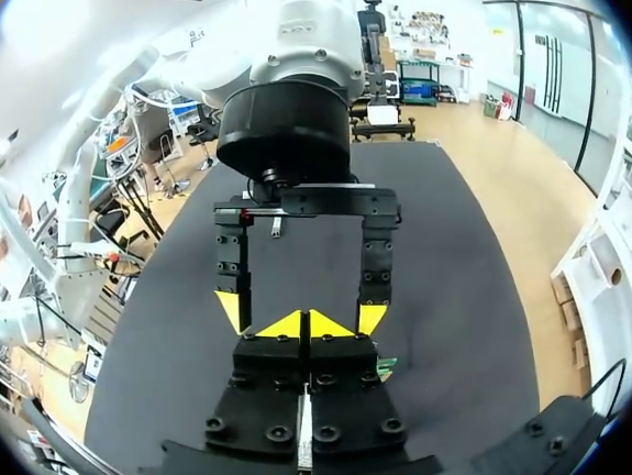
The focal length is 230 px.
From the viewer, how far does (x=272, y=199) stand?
165mm

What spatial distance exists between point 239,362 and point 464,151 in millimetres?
2483

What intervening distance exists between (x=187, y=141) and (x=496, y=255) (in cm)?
470.1

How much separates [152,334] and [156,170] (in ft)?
9.492

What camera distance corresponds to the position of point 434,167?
1.512 ft

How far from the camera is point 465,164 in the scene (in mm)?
1690

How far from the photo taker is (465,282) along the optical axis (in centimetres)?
27.2

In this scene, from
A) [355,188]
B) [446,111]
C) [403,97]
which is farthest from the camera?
[403,97]

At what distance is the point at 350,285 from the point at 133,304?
40.6 cm

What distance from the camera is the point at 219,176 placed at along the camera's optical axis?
0.592 metres

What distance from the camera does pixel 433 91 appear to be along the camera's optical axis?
2.815 metres

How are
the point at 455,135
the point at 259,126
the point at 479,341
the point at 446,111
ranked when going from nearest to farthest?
the point at 259,126, the point at 479,341, the point at 455,135, the point at 446,111

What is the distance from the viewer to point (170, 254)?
41.2 cm

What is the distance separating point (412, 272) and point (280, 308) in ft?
0.617

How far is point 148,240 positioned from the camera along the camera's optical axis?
176.1 centimetres

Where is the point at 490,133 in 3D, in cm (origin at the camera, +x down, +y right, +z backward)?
(-126.8, 217.9, -205.6)

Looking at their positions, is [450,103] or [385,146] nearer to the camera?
[385,146]

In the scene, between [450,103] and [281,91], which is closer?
[281,91]

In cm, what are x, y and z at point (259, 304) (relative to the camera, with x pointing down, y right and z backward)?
(9.3, -7.8, -30.9)

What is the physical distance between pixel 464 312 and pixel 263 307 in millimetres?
270

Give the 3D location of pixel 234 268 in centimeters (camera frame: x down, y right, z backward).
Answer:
(2.4, -6.1, -16.6)

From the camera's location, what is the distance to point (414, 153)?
0.513 metres

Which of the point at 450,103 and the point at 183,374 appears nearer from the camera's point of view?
the point at 183,374
